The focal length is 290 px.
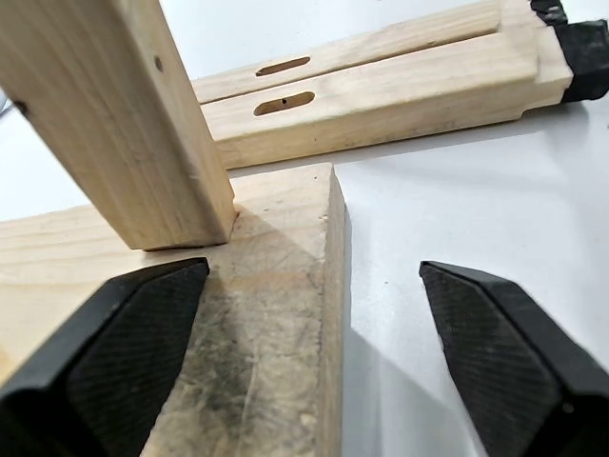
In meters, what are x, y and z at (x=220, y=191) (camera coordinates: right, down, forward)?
(-0.030, -0.019, 0.095)

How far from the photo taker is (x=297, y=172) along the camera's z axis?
0.374ft

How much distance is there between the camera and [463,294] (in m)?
0.074

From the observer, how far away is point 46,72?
0.058 m

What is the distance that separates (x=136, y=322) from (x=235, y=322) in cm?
2.6

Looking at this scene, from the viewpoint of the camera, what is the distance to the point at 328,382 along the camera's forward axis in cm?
7.5

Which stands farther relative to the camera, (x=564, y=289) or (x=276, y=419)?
(x=564, y=289)

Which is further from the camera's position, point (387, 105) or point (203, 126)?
point (387, 105)

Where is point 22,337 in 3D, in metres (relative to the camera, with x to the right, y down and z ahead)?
(-0.099, 0.030, 0.098)

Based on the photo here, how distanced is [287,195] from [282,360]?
0.059 meters

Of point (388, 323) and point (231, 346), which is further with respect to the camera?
point (388, 323)

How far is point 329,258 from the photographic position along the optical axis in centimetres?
9.2

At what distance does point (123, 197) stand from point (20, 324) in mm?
64

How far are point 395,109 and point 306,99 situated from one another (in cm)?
4.9

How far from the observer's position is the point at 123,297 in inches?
2.42

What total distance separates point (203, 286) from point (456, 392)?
8.3cm

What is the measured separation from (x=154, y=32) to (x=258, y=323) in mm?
72

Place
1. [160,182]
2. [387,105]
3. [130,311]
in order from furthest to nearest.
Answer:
1. [387,105]
2. [160,182]
3. [130,311]

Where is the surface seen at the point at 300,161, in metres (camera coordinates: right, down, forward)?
(-0.006, -0.049, 0.162)

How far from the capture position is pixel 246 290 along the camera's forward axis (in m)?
0.087

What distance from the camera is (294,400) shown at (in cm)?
6.5

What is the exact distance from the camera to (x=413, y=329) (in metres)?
0.097

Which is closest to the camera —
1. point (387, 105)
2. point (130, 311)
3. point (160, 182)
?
point (130, 311)
